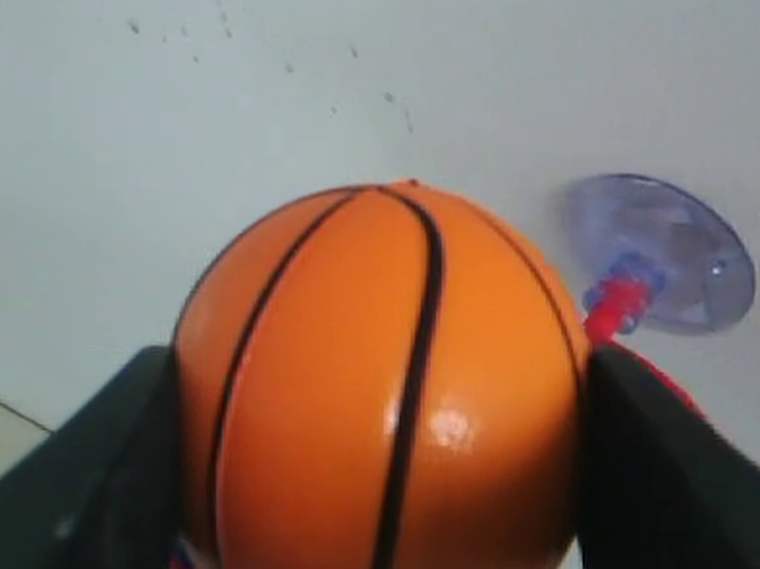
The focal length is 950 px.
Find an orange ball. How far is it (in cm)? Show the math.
Pixel: (379, 346)
Opposite edges: (182, 432), (577, 411)
Size in the image = √((577 − 182)² + (432 − 411)²) = 396 px
Real size ≈ 4.4 cm
Distance = focal length × real size ÷ size in the image = 950 × 4.4 ÷ 396 = 10.6 cm
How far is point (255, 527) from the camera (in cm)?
10.0
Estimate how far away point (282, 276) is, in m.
0.107
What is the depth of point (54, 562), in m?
0.071
